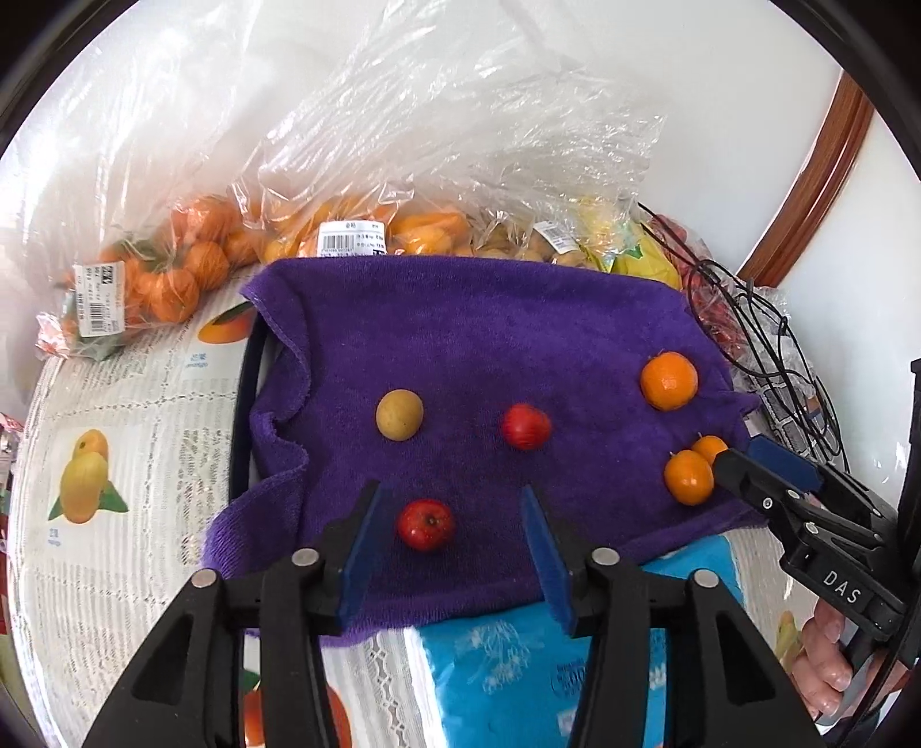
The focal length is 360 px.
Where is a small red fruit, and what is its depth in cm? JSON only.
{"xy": [426, 524], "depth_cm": 14.5}
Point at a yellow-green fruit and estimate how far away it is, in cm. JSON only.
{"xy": [399, 415], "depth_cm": 17.0}
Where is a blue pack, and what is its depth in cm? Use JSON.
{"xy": [518, 679], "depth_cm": 8.4}
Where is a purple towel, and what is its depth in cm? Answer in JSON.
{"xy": [490, 323], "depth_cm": 24.4}
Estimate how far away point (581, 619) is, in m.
0.060
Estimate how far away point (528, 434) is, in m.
0.181
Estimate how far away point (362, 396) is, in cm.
19.4
